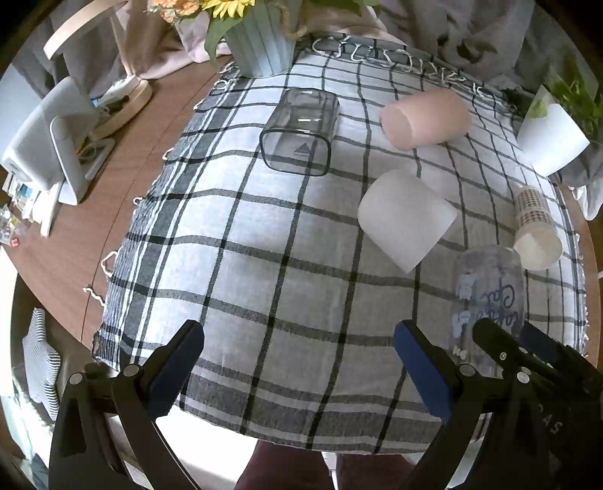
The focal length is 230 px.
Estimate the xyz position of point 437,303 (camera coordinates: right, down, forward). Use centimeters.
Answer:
(12.6, 4.3, 17.9)

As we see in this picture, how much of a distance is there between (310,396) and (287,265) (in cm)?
11.1

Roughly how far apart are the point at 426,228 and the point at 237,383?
0.605ft

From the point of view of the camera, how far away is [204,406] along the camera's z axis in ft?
0.516

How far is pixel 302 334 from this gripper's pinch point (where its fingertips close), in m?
0.055

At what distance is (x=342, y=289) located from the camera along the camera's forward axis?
188 millimetres

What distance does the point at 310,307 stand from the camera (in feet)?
0.604

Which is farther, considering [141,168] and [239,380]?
[141,168]

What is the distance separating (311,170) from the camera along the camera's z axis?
228 mm

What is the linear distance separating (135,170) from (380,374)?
0.384m

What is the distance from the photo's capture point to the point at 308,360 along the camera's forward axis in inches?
6.70

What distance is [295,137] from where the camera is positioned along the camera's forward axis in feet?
0.797

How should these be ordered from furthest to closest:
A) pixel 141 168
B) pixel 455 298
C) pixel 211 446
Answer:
pixel 211 446 → pixel 141 168 → pixel 455 298

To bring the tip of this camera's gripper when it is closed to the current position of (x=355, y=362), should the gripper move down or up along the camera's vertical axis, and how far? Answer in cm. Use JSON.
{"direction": "down", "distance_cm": 5.1}

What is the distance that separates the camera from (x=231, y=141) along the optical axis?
247mm

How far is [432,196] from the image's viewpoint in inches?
5.63

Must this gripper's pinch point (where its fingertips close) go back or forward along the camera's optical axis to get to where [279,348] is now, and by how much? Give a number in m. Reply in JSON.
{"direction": "forward", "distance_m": 0.044}

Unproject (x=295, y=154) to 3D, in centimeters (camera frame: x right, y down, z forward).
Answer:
(-0.3, -11.1, 23.6)

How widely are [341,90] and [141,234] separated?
1.111 ft

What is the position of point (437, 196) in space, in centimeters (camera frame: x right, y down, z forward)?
(10.3, -4.4, 14.5)

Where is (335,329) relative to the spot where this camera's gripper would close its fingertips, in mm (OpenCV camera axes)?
(30, 24, 47)

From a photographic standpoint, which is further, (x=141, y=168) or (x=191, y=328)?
(x=141, y=168)

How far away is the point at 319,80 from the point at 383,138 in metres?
0.163

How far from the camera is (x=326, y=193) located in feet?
0.718

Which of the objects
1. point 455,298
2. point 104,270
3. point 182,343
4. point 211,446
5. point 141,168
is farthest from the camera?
point 211,446

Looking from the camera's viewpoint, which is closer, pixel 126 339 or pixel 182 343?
pixel 182 343

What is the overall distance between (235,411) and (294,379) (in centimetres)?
6.0
